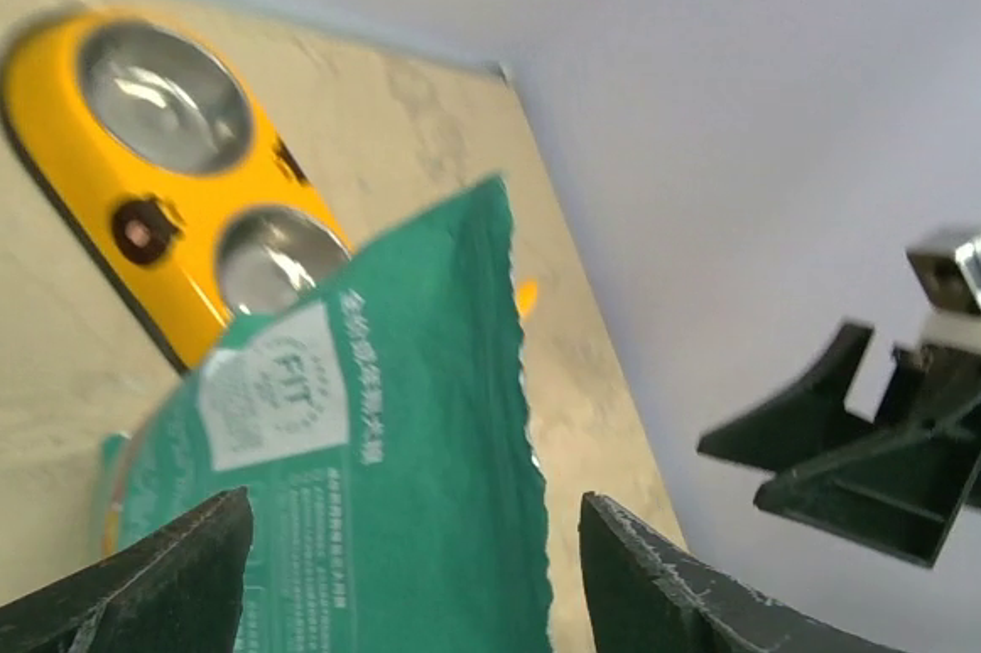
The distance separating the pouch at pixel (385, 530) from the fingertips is 3.8 in.
